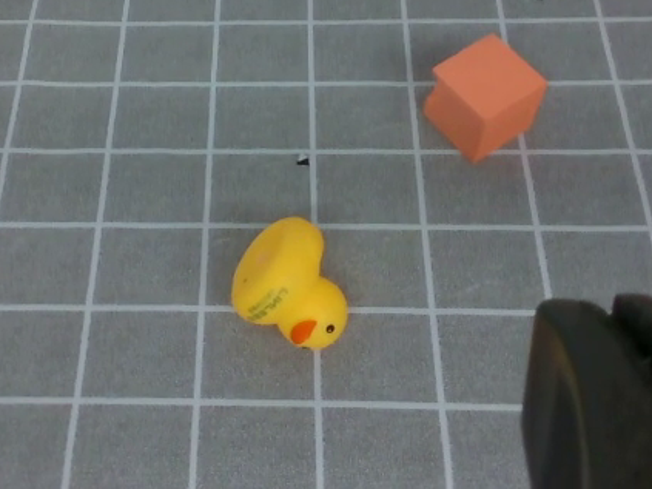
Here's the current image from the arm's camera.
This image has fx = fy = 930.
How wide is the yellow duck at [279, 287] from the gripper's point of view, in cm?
4.8 centimetres
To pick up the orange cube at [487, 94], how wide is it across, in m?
0.050 metres
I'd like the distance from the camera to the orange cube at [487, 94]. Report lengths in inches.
16.4 inches
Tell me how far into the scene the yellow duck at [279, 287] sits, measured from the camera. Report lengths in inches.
14.4 inches
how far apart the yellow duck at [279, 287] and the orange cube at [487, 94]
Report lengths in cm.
13.3 centimetres
